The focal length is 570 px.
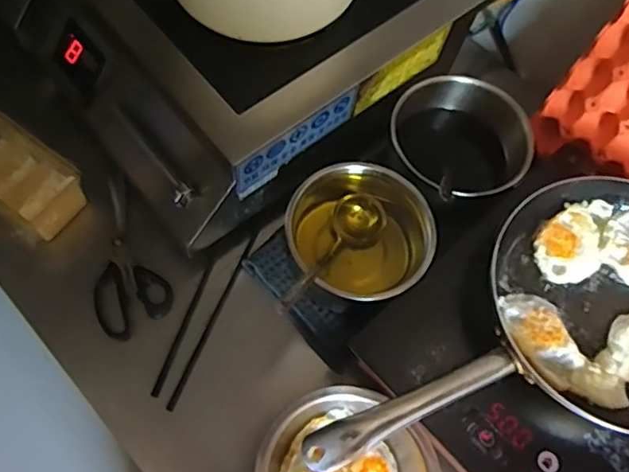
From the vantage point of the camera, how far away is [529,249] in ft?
2.278

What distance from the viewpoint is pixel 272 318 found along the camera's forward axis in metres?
0.819

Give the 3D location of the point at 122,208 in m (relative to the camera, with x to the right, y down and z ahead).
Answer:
(-0.262, -0.037, 0.749)

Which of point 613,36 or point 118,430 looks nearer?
point 118,430

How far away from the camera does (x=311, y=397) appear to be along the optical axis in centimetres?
64.4

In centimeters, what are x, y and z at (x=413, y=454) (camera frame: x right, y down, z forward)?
(11.3, 25.5, 68.1)

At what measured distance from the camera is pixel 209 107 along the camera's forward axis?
0.623 metres

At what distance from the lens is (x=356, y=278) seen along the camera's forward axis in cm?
74.6

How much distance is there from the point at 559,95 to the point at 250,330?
1.729 feet

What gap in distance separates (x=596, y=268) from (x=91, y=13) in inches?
28.33

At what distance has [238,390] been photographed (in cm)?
77.5

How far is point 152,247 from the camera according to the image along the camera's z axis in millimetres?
741

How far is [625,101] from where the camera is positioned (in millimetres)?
766

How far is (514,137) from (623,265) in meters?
0.197

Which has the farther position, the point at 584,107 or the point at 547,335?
the point at 584,107

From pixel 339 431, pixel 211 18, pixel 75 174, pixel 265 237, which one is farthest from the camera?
pixel 265 237

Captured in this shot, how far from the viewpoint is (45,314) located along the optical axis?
2.229ft

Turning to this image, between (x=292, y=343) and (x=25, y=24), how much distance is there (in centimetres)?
59.9

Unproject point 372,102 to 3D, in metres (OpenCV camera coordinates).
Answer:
(0.072, -0.171, 0.739)

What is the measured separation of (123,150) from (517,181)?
50.6 centimetres

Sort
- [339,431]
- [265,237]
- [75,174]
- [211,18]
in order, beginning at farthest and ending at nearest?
[265,237], [75,174], [211,18], [339,431]

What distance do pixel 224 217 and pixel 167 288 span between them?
13.5cm

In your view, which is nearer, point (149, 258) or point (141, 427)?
point (141, 427)
